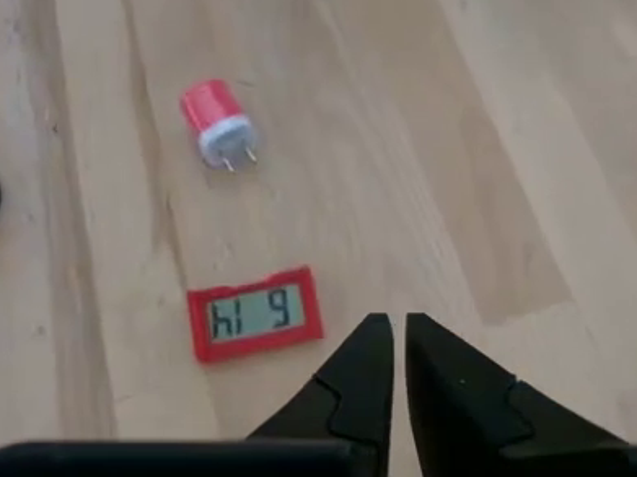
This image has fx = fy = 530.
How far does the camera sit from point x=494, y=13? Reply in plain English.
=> Looks like 325 millimeters.
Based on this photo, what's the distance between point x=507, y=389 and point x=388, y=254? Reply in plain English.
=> It's about 209 millimeters.
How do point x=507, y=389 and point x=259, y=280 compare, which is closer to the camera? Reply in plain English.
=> That's point x=507, y=389.
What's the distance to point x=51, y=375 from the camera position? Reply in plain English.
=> Roughly 268 millimeters from the viewpoint.
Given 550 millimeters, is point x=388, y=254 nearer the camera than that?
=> Yes
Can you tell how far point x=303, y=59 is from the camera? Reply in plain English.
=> Roughly 321 millimeters.
